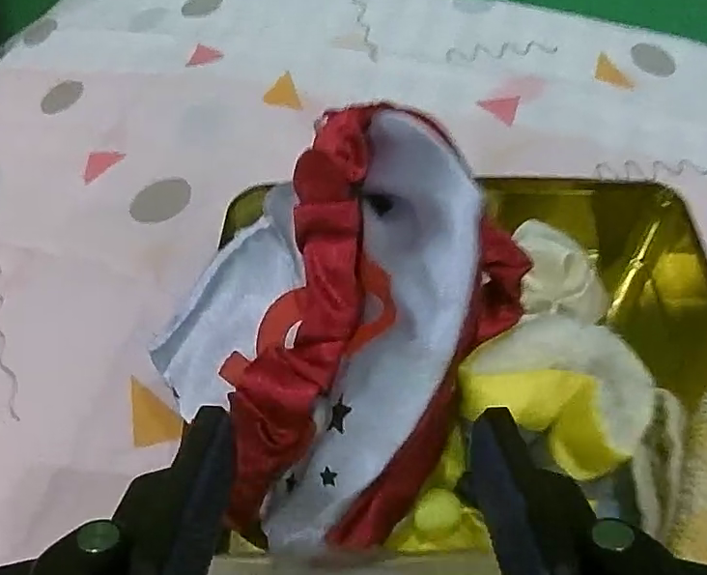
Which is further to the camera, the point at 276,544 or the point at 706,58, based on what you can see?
the point at 706,58

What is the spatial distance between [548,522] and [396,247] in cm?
6.5

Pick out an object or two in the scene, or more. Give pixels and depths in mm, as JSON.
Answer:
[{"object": "gold tin", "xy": [686, 271], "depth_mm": 195}, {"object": "tablecloth", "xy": [47, 289], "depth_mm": 253}]

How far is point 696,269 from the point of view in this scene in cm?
18.8

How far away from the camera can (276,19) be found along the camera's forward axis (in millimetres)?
364

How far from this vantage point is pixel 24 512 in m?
0.194

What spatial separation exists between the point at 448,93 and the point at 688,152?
0.136 metres

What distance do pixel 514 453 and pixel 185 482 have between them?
55 mm

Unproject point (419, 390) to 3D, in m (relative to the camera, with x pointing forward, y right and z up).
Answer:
(0.116, 0.013, -0.020)

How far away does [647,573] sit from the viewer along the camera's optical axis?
6.7 cm

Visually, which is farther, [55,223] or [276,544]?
[55,223]

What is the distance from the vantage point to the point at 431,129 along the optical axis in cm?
12.5

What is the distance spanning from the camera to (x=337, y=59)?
0.334 m

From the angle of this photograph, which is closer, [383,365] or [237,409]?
[383,365]

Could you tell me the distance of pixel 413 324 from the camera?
0.118 meters

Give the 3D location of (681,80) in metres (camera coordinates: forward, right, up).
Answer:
(0.308, 0.200, 0.124)

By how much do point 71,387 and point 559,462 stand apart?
0.190 m

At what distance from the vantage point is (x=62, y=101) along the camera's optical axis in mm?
336
